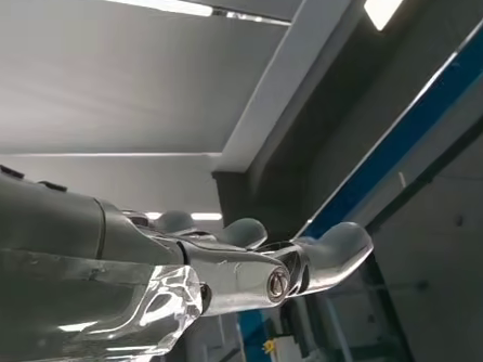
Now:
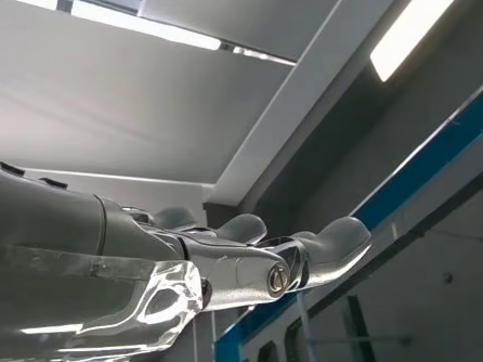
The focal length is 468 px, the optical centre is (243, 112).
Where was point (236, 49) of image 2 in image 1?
[229, 14]
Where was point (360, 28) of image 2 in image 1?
out of view
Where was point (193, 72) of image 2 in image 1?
[188, 41]
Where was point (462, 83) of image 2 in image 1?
[460, 26]
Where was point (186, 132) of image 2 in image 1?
[188, 103]
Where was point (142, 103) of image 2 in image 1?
[140, 78]
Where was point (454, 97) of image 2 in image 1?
[453, 40]
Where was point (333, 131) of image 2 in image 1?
[333, 88]
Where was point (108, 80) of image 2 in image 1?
[104, 58]
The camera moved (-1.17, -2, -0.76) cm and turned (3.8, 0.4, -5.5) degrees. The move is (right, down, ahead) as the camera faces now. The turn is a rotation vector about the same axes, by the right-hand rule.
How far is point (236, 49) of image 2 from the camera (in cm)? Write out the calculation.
Same point in image 1: (229, 14)
Lens distortion: small
Without the rotation = (229, 14) rotated by (-3.8, -0.4, 5.5) degrees = (234, 45)
Parallax in y = 45 - 49 = -4 px, too small to triangulate
Depth: about 208.6 cm
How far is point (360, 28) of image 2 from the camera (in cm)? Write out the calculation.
Same point in image 1: out of view, so can't triangulate
Depth: about 199.7 cm
